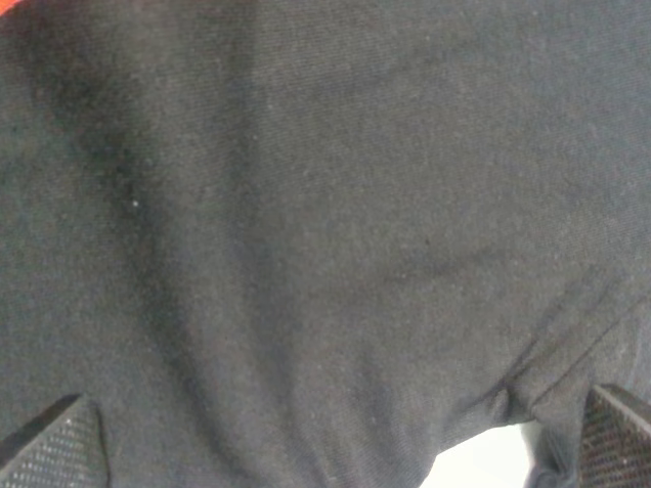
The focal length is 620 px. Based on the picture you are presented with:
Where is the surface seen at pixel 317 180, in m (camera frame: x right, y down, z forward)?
(-0.002, -0.014, 0.138)

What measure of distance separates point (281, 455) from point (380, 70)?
0.311 feet

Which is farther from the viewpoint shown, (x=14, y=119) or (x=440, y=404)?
(x=440, y=404)

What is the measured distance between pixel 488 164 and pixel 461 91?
19mm

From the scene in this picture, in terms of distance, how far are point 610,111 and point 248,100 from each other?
0.306 ft

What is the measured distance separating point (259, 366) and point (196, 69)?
0.068m

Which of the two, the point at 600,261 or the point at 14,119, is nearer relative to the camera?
the point at 14,119

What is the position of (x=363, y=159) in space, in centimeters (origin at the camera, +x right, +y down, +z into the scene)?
(0.9, -1.9, 14.0)

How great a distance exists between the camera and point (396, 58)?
137mm

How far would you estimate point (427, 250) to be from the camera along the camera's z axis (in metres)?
0.152

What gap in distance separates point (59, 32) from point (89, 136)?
2.0 centimetres

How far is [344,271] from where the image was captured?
146mm

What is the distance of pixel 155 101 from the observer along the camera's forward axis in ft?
0.410

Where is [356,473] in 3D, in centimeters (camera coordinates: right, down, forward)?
(0.8, 6.0, 16.3)

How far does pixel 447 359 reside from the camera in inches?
6.32

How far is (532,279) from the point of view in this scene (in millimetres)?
161

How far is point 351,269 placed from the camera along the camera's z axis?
14.7cm

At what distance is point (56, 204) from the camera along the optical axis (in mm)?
124

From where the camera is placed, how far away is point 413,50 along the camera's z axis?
0.138 meters
